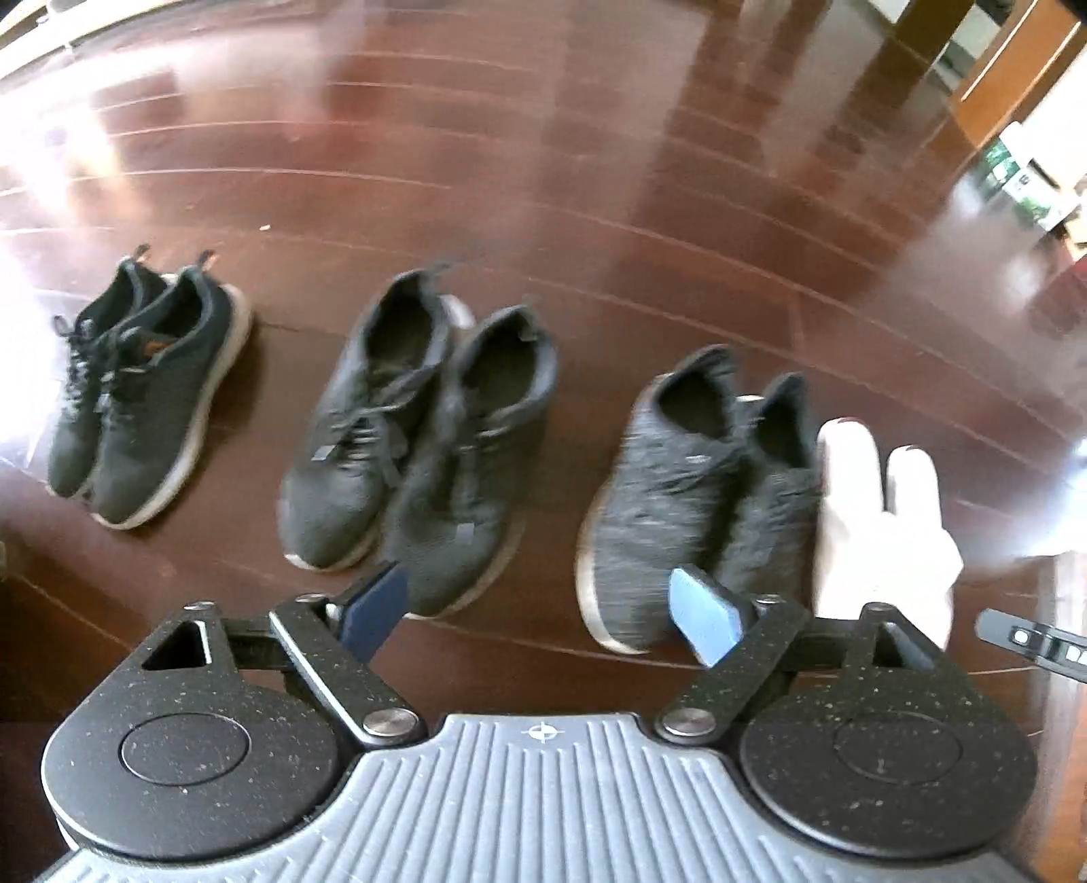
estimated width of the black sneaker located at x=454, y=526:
9 cm
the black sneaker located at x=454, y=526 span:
26 cm
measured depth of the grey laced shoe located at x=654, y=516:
40 cm
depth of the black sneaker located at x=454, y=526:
40 cm
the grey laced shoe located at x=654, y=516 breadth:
10 cm
